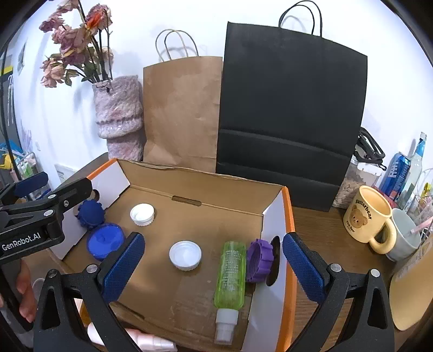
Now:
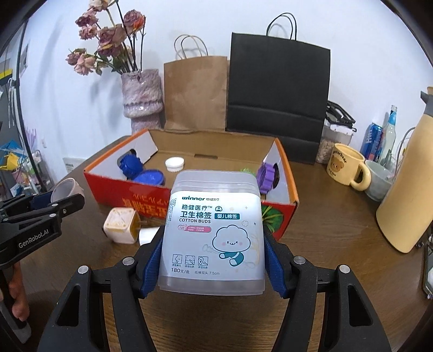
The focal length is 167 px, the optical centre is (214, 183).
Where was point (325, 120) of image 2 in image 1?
[353, 156]
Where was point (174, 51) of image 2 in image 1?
[156, 52]
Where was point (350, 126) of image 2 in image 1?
[380, 164]
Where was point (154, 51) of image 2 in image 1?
[135, 51]
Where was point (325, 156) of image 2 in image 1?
[344, 199]
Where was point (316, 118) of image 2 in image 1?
[342, 154]
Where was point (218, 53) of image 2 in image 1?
[212, 52]
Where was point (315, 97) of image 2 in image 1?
[343, 123]
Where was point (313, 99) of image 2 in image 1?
[341, 127]
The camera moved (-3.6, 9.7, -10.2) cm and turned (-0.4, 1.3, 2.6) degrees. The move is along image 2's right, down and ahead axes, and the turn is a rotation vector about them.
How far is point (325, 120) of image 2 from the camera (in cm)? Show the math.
In image 1: (353, 156)
Lens distortion: too large to triangulate
Depth by eye: about 32.9 cm
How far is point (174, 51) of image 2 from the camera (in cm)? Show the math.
In image 1: (156, 52)
Lens distortion: too large to triangulate
Depth by eye: about 39.8 cm
